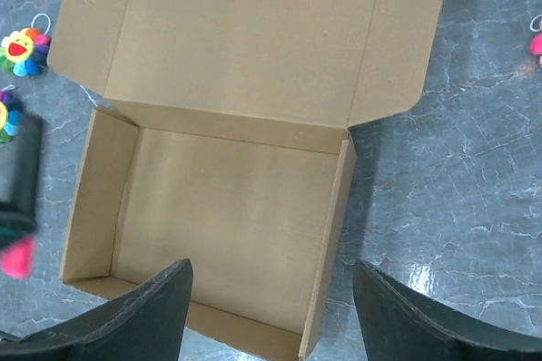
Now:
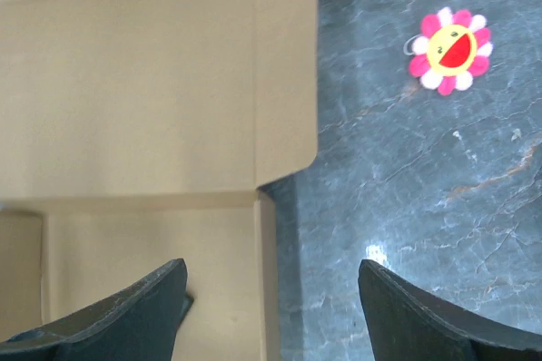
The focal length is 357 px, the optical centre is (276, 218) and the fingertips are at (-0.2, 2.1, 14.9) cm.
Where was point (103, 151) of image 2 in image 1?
[212, 70]
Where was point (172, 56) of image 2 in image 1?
out of view
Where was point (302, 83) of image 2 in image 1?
[420, 31]
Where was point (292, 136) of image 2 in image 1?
[397, 81]
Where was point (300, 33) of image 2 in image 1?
out of view
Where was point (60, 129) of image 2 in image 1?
[179, 45]
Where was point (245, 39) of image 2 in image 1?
out of view
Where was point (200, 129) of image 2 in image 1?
[306, 63]
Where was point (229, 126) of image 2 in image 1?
[335, 65]
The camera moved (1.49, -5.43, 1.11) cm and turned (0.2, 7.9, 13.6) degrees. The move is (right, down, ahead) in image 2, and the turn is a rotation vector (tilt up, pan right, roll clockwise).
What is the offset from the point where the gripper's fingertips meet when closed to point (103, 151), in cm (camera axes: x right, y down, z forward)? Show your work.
Match in image 1: (212, 70)
Lens distortion: small
With the camera's turn undone = (212, 70) rotated by (-0.2, -7.9, -13.6) degrees = (125, 91)
Parallax in y = 91 - 151 = -60 px
Pixels from centre = 91 - 218 = -127 px
Depth = (focal length * move down - pixels from centre * move ahead) / parallax = (357 * (-5.43) - (-127) * 1.11) / (-60) = (-1938.51 - (-140.97)) / (-60) = -1797.54 / (-60) = 30.0 cm
Right of the camera: about -14.7 cm
Down from the camera: about -5.7 cm
Offset = (right, down, depth) - fingertips = (-14.7, -5.7, 30.0) - (-0.2, 2.1, 14.9) = (-14.5, -7.8, 15.1) cm
Between the fingers? no
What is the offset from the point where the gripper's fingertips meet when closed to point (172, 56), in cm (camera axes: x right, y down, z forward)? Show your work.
Match in image 1: out of view, so can't triangulate
Estimated depth: about 29.1 cm
Right of the camera: about -8.5 cm
Down from the camera: about -13.4 cm
Offset = (right, down, depth) - fingertips = (-8.5, -13.4, 29.1) - (-0.2, 2.1, 14.9) = (-8.3, -15.5, 14.2) cm
Between the fingers? no
